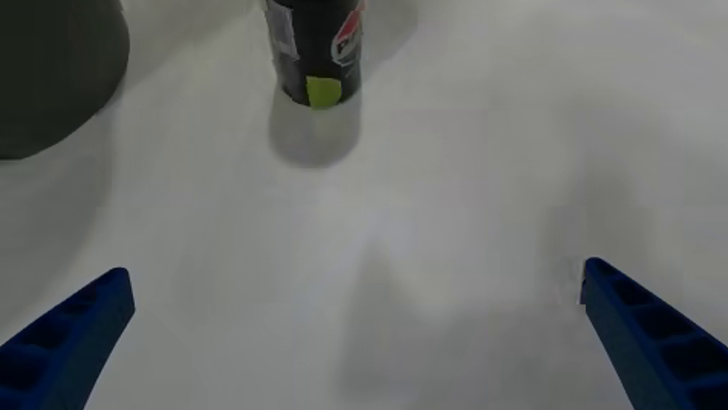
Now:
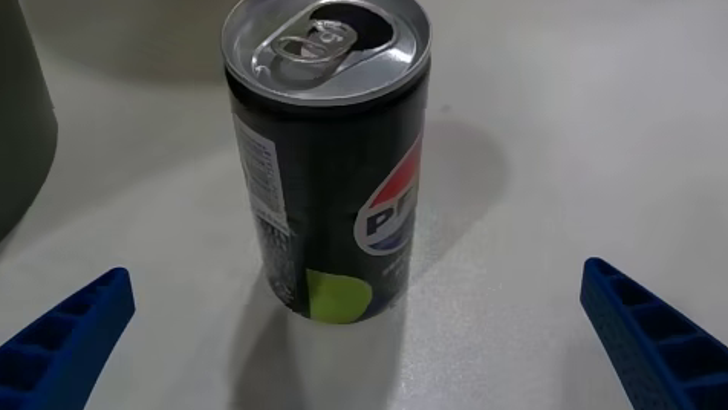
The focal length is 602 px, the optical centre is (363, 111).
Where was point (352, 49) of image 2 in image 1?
out of view
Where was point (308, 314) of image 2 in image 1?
[308, 103]
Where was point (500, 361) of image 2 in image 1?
[414, 117]
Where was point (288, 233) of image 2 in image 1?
[297, 57]
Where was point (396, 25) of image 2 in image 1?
out of view
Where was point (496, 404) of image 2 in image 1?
[412, 136]
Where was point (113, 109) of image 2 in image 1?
[158, 0]
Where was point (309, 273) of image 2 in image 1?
[308, 78]
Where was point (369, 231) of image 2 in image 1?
[338, 52]
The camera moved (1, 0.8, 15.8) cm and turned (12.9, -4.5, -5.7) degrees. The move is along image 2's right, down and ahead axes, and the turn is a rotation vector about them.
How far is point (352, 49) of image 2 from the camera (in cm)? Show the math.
Same point in image 1: out of view, so can't triangulate
Depth ≈ 14.6 cm
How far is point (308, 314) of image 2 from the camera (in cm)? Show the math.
Same point in image 1: (308, 103)
Lens distortion: small
Without the rotation = (308, 103) rotated by (-12.9, 4.5, 5.7) degrees = (349, 237)
Parallax in y = 237 - 314 = -77 px
Pixels from centre = 237 - 111 = 126 px
Depth = (focal length * move down - pixels from centre * move ahead) / parallax = (602 * 0.8 - 126 * 15.8) / (-77) = (481.6 - 1990.8) / (-77) = -1509.2 / (-77) = 19.6 cm
